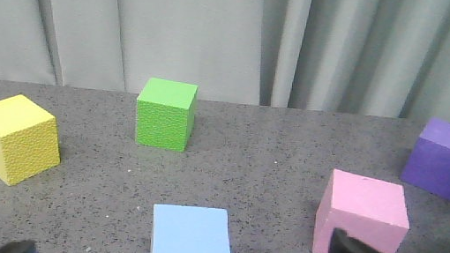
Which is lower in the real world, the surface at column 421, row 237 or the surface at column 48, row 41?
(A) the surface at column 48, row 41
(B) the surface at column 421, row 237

(B)

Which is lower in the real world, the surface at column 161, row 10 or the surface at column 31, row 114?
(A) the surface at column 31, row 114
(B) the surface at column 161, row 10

(A)

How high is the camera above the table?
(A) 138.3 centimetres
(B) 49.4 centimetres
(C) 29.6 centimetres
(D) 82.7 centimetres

(C)

